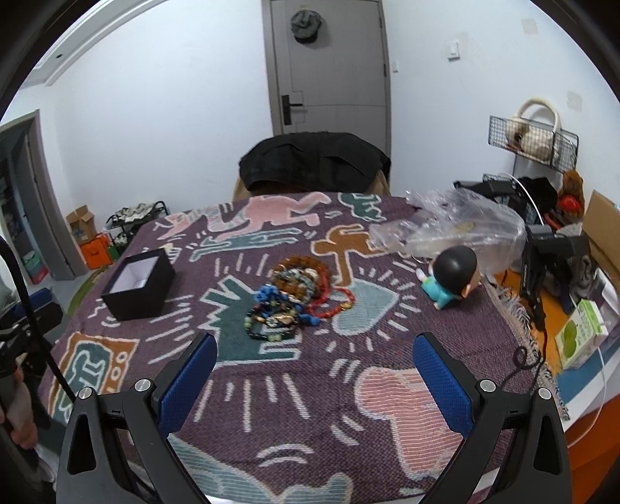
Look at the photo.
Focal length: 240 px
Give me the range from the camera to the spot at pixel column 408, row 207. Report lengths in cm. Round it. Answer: 54 cm
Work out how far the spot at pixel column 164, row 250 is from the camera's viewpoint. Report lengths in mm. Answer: 366 mm
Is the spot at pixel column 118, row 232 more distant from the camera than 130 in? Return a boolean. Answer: False
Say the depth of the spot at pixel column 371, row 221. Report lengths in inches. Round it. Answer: 20 in
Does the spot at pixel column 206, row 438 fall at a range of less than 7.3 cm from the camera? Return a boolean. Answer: False
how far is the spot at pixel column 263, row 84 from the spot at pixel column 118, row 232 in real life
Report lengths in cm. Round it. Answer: 177 cm
